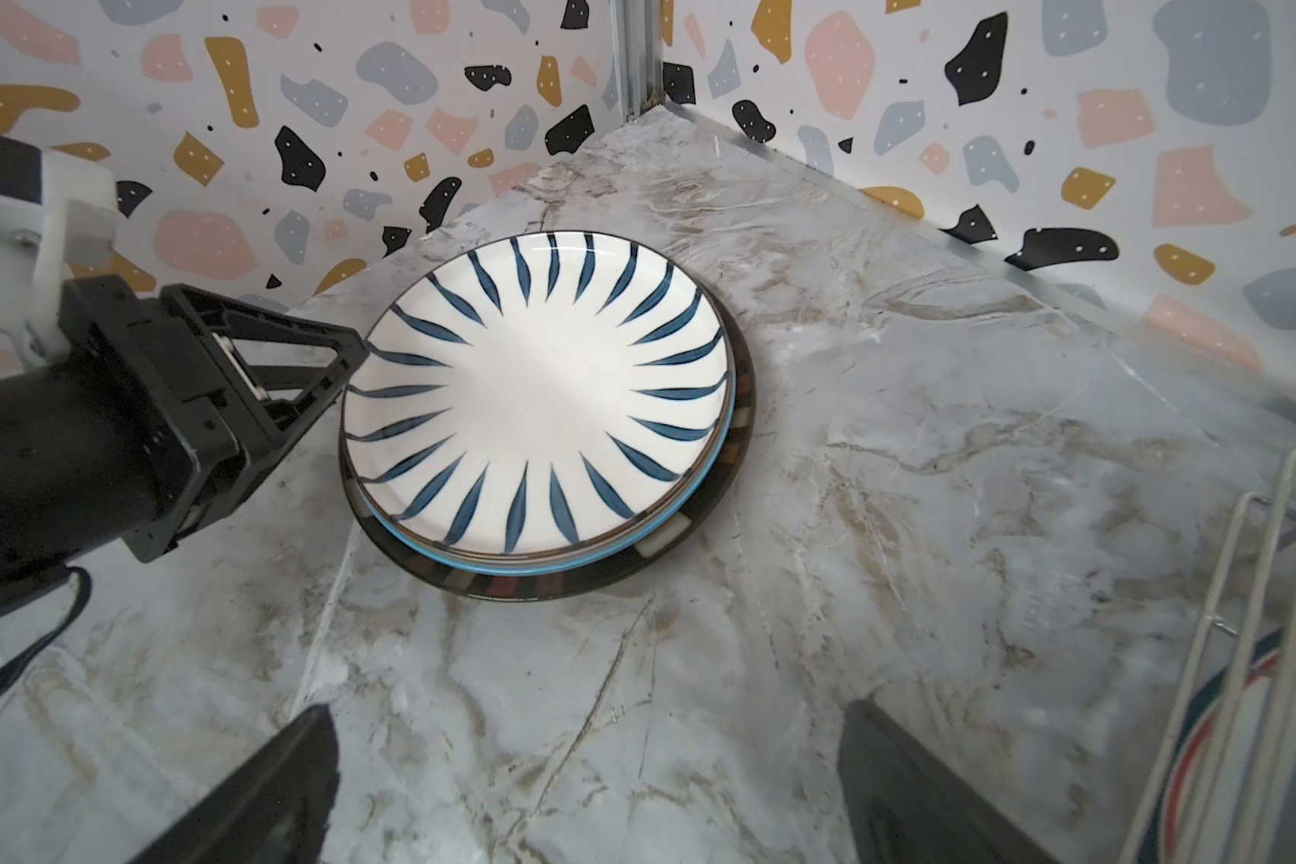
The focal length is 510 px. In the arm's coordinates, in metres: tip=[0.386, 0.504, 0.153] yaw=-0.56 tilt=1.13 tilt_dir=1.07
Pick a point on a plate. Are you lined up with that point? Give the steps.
Plate: pixel (538, 399)
Spot straight below the gripper: (625, 795)
Offset right in the image ≈ -0.036 m
Offset up in the image ≈ 0.164 m
Image right, in the arm's axes = (cos(yaw), sin(yaw)) = (cos(-0.56), sin(-0.56)) = (0.847, -0.531)
Image up, in the arm's axes = (-sin(yaw), cos(yaw)) = (0.531, 0.847)
Move = offset right × image right + offset up × image up = -0.036 × (0.847, -0.531) + 0.164 × (0.531, 0.847) = (0.057, 0.158) m
Target = tip + move = (0.386, 0.504) + (0.057, 0.158) = (0.443, 0.662) m
Distance to move = √(0.057² + 0.158²) = 0.168 m
Lined up (within 0.02 m)? 0.168 ≥ 0.02, so no
